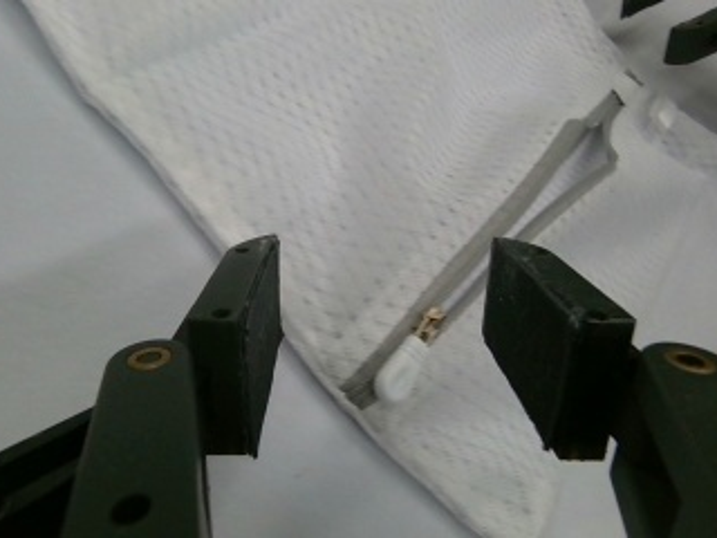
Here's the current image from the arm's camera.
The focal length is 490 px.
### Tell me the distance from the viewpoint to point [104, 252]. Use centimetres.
about 13.3 cm

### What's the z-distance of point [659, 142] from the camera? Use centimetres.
about 29.2 cm

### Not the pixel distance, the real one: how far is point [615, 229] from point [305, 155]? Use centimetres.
about 16.1 cm

